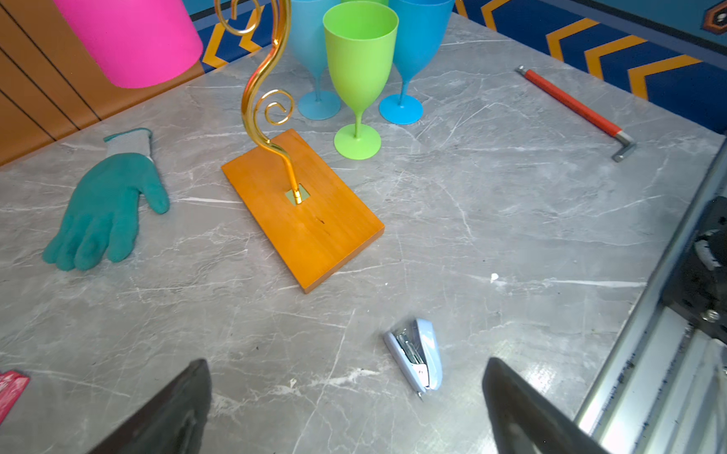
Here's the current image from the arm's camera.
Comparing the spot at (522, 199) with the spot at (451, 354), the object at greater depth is the spot at (522, 199).
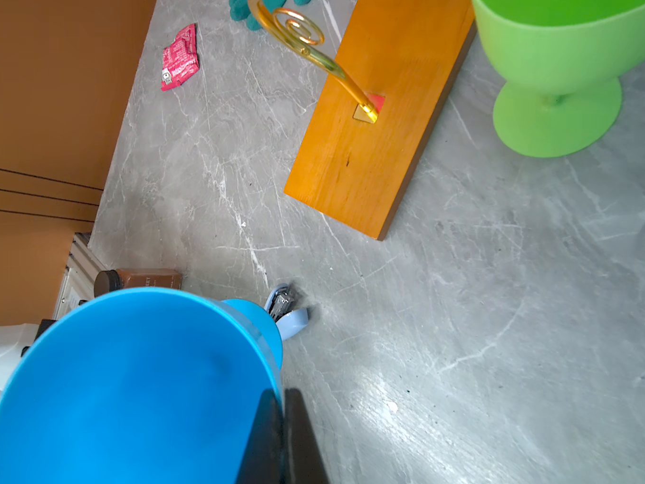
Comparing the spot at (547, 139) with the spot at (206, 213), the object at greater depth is the spot at (206, 213).
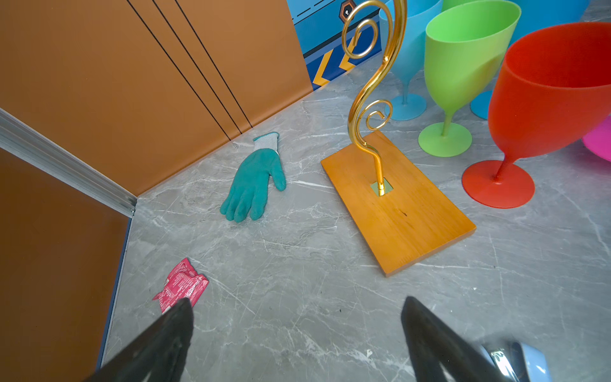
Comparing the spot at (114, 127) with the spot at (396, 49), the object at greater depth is the spot at (114, 127).
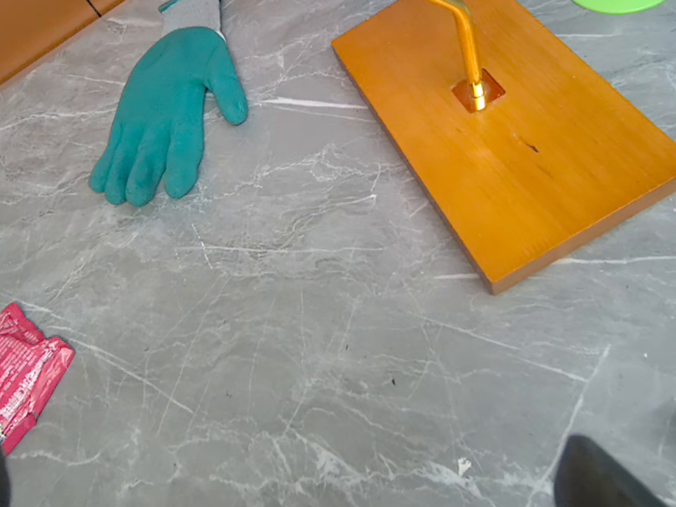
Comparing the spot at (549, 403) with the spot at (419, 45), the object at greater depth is the spot at (419, 45).
